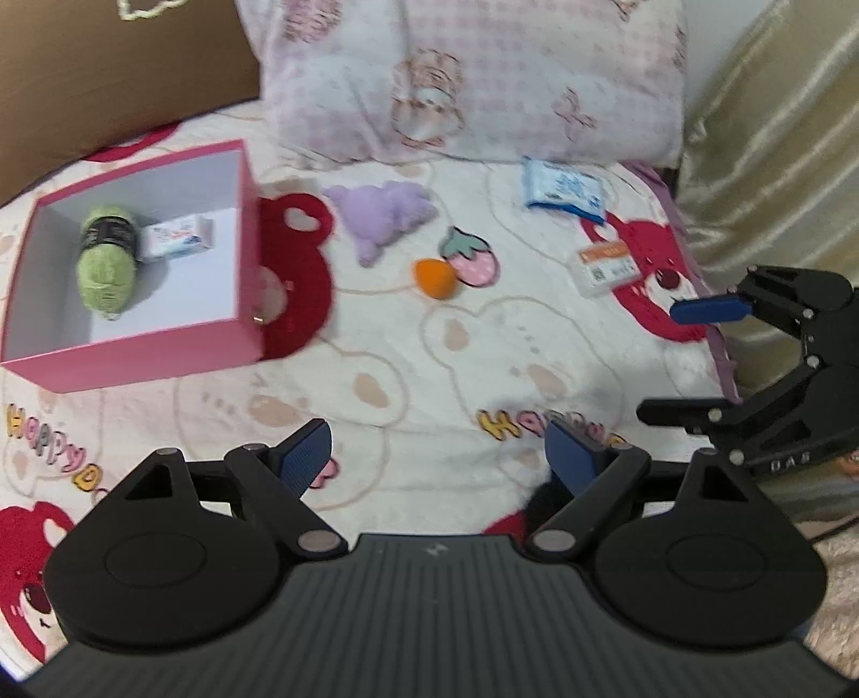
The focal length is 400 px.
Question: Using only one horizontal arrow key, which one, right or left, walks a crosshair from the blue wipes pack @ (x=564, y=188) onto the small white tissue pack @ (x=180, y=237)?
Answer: left

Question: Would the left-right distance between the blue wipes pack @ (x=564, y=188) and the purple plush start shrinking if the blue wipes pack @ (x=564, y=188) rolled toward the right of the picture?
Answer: no

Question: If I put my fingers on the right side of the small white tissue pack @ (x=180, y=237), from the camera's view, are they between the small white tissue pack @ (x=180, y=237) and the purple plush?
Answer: yes

